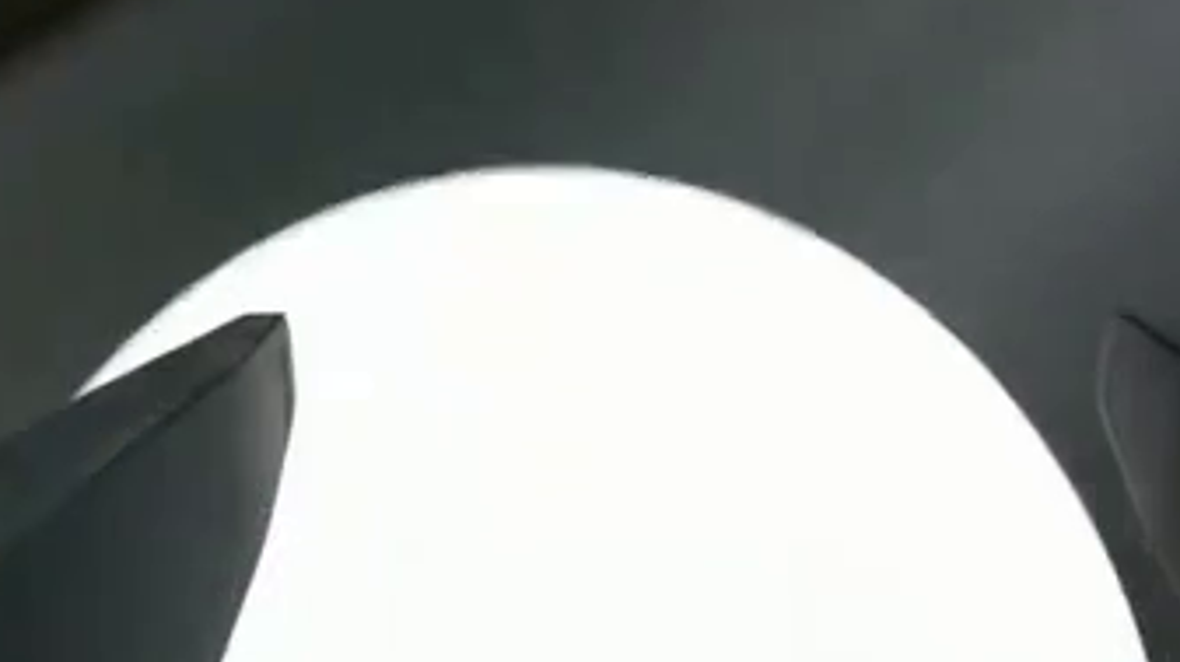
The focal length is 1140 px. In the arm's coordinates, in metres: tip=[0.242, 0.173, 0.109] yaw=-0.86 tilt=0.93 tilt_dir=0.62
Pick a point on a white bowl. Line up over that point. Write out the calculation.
White bowl: at (593, 478)
Spot straight below the gripper: (579, 635)
Gap right in the image: about -0.003 m
Gap up in the image: about 0.017 m
Image right, in the arm's axes = (cos(yaw), sin(yaw)) = (cos(-0.86), sin(-0.86)) = (0.652, -0.758)
Image up, in the arm's axes = (-sin(yaw), cos(yaw)) = (0.758, 0.652)
Move = gap right * image right + gap up * image up = -0.003 * (0.652, -0.758) + 0.017 * (0.758, 0.652) = (0.011, 0.013) m
Target = tip + move = (0.242, 0.173) + (0.011, 0.013) = (0.253, 0.186) m
Length of the move = sqrt(0.011^2 + 0.013^2) = 0.017 m
Lined up to begin with (within 0.02 m)? 0.017 < 0.02, so yes
